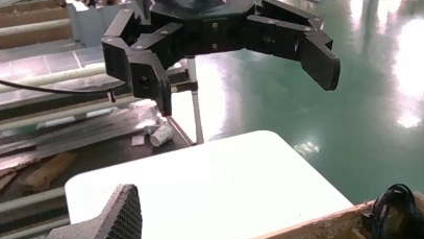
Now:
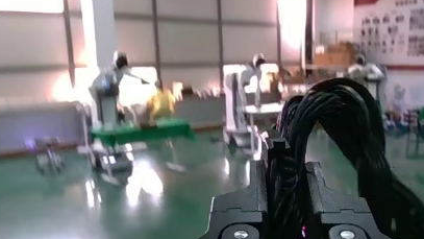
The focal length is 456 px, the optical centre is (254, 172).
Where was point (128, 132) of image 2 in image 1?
out of view
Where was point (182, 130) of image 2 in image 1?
out of view
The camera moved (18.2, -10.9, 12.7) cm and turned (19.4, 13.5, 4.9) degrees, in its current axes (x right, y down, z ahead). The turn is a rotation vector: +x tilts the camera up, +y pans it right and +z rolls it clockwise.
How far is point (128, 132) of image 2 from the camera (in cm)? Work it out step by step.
In image 1: out of view, so can't triangulate
Estimated depth ≈ 576.5 cm
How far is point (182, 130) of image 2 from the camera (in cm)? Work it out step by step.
In image 1: out of view, so can't triangulate
Estimated depth ≈ 609.2 cm
